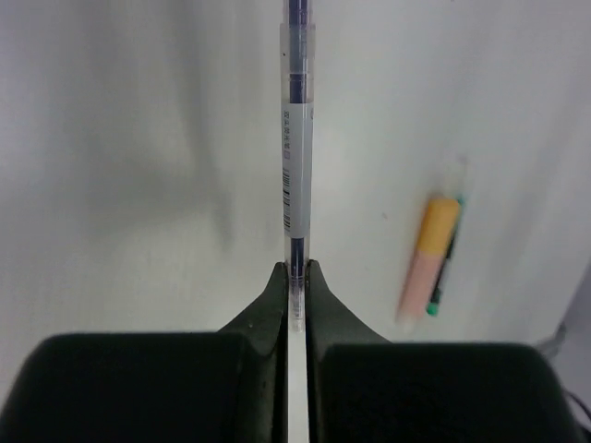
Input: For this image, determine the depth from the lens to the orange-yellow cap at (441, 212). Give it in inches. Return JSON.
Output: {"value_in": 10.3}
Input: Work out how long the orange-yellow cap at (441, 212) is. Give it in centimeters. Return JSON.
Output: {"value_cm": 4.2}
